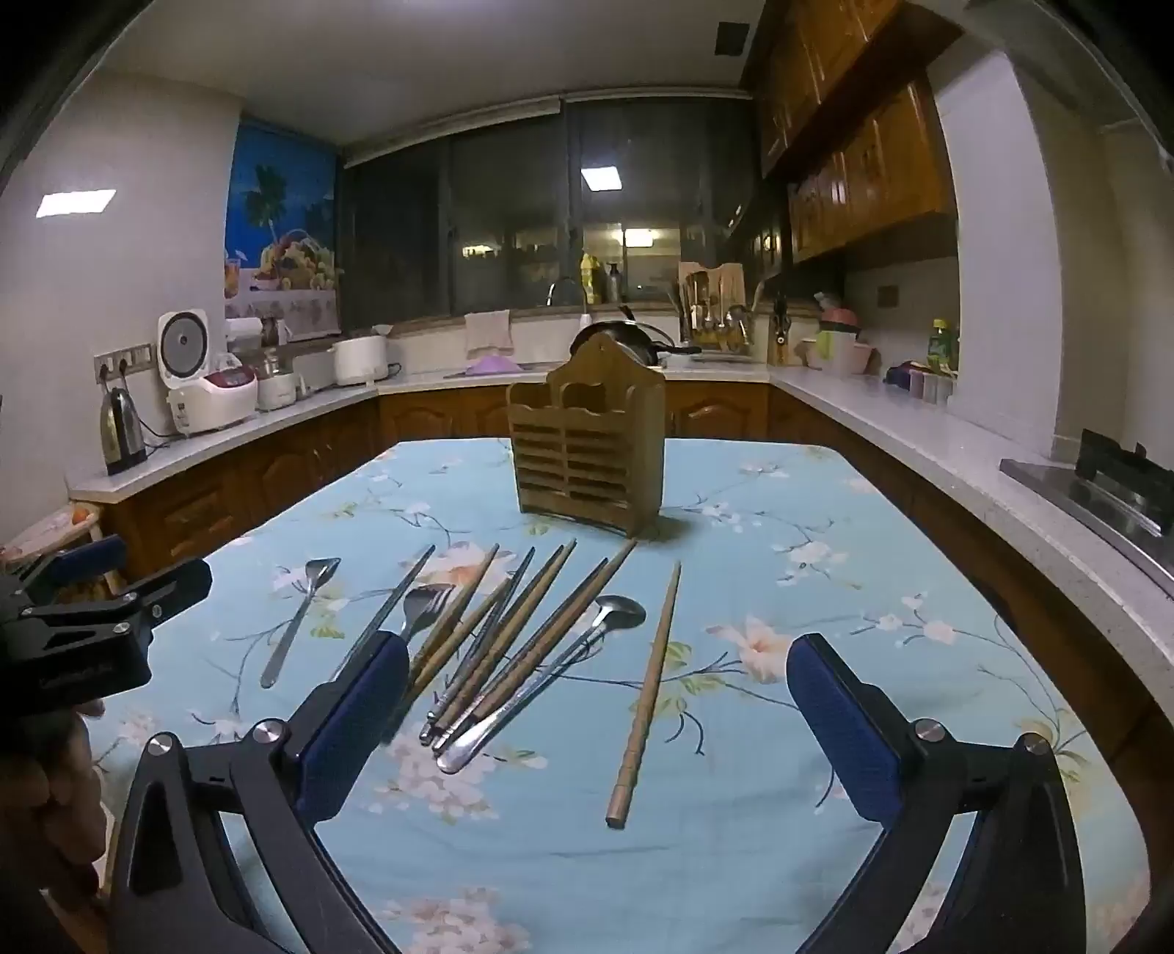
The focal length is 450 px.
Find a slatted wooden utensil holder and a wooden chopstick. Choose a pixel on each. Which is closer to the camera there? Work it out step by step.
Slatted wooden utensil holder: at (585, 432), depth ≈ 41.0 cm
Wooden chopstick: at (523, 667), depth ≈ 25.8 cm
Comparison: 25.8 < 41.0
Closer to the camera: wooden chopstick
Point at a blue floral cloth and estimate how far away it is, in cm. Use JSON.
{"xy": [739, 842], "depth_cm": 14.2}
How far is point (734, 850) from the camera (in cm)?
13.8
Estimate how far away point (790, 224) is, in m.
1.638
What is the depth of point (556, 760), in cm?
19.3
